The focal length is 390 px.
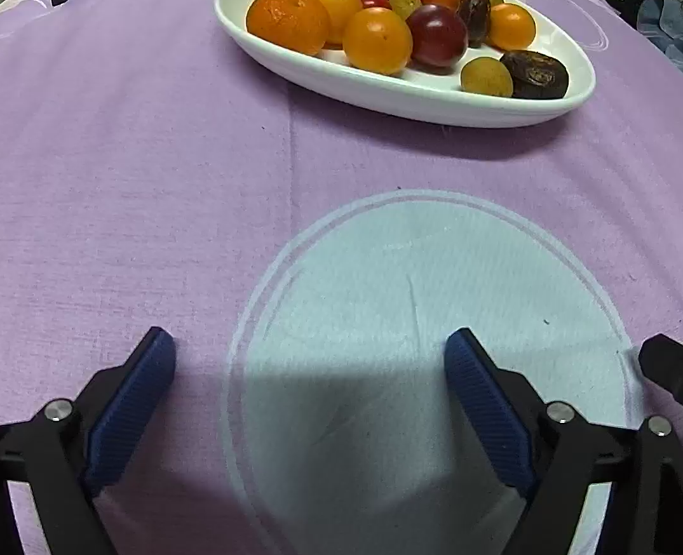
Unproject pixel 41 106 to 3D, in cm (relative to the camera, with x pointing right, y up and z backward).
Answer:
(-17.5, 9.5, -16.2)

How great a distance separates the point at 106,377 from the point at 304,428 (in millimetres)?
56

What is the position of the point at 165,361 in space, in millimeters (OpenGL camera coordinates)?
(-51, -26, -104)

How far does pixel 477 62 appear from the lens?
0.168 metres

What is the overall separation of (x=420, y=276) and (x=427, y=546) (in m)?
0.090

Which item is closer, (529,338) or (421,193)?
(529,338)

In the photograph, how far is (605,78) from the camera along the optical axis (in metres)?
0.239

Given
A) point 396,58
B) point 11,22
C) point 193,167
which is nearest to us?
point 193,167

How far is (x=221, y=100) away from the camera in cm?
17.4

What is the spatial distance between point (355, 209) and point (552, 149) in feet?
0.411

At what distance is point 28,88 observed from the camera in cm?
17.0

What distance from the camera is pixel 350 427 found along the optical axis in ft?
0.356

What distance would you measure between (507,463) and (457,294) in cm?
7.0

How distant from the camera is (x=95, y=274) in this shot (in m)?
0.121

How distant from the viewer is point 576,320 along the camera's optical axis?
13.4cm

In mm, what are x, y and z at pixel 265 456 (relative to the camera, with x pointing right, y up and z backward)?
(-20, -51, -101)

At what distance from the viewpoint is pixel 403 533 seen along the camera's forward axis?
0.304 feet

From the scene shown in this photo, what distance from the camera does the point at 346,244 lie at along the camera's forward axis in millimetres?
140

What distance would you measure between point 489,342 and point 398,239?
1.99 inches

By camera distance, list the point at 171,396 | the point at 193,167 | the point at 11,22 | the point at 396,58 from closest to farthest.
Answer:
1. the point at 171,396
2. the point at 193,167
3. the point at 396,58
4. the point at 11,22

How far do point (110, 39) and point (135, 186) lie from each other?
0.535ft

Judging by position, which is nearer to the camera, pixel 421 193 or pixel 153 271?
pixel 153 271

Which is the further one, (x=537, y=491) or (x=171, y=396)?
(x=171, y=396)
